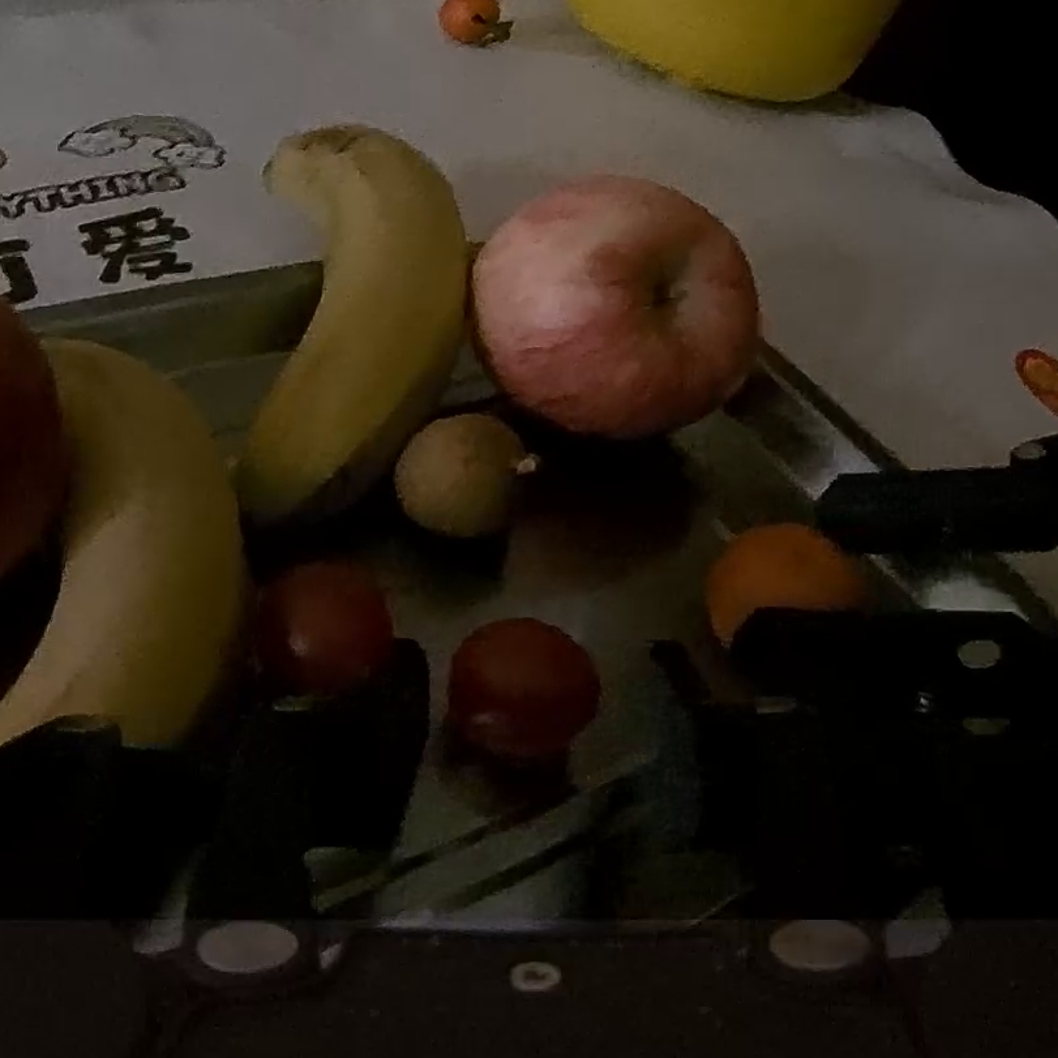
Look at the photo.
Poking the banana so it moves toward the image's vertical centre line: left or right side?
left

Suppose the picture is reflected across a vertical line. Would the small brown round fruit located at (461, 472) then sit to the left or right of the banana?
left

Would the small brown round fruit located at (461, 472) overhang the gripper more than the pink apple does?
no

